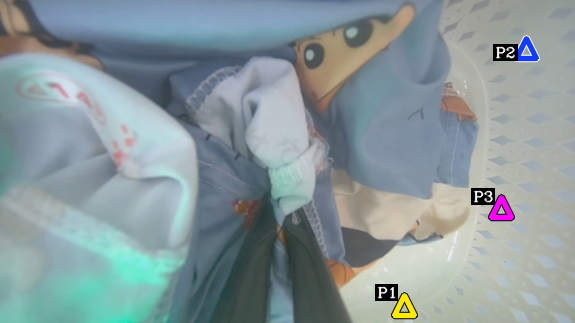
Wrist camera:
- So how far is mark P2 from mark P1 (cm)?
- 16.7 cm.
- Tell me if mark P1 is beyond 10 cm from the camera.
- Yes.
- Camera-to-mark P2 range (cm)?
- 8.4 cm.
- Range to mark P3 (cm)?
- 11.6 cm.
